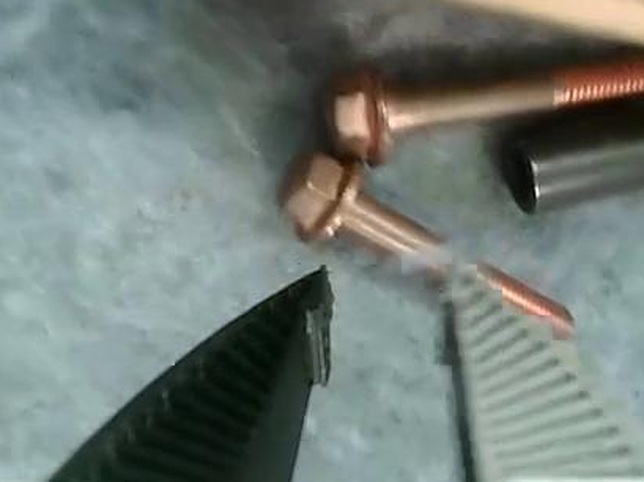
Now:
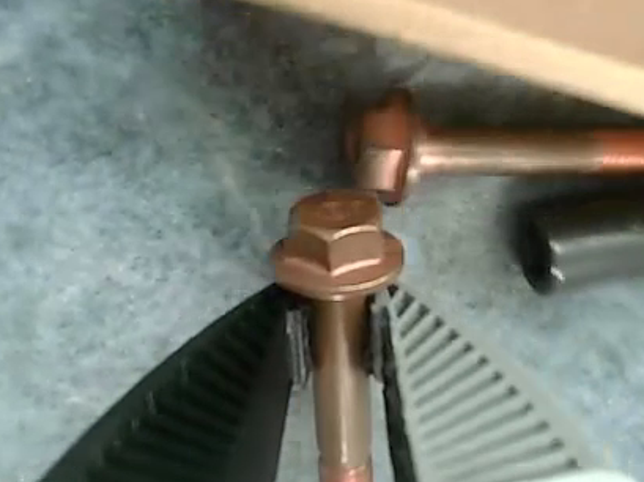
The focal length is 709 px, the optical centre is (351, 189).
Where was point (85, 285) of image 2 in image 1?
[118, 221]
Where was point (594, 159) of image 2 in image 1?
[565, 84]
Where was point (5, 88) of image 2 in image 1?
[37, 54]
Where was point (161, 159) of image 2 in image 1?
[173, 107]
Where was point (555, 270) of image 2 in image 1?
[536, 189]
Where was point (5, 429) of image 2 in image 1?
[59, 351]
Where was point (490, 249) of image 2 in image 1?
[477, 175]
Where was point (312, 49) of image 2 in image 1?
[297, 1]
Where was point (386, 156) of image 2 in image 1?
moved
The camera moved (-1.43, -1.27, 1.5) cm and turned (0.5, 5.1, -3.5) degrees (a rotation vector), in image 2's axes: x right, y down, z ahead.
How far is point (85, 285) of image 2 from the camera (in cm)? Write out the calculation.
Match in image 1: (118, 221)
Lens distortion: small
Without the rotation = (118, 221) rotated by (-0.5, -5.1, 3.5) degrees = (44, 212)
Disparity in y = 212 - 285 = -73 px
Pixels from centre = 212 - 189 = 23 px
Depth = (focal length · move down - pixels from centre · move ahead) / disparity = (709 · (-1.27) - 23 · 1.5) / (-73) = (-900.43 - 34.5) / (-73) = -934.93 / (-73) = 12.8 cm
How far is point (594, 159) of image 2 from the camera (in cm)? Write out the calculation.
Match in image 1: (565, 84)
Lens distortion: small
Without the rotation = (565, 84) rotated by (-0.5, -5.1, 3.5) degrees = (503, 104)
Disparity in x = 503 - 594 = -91 px
Pixels from centre = 503 - 351 = 152 px
Depth = (focal length · move right - pixels from centre · move ahead) / disparity = (709 · (-1.43) - 152 · 1.5) / (-91) = (-1013.87 - 228) / (-91) = -1241.87 / (-91) = 13.6 cm
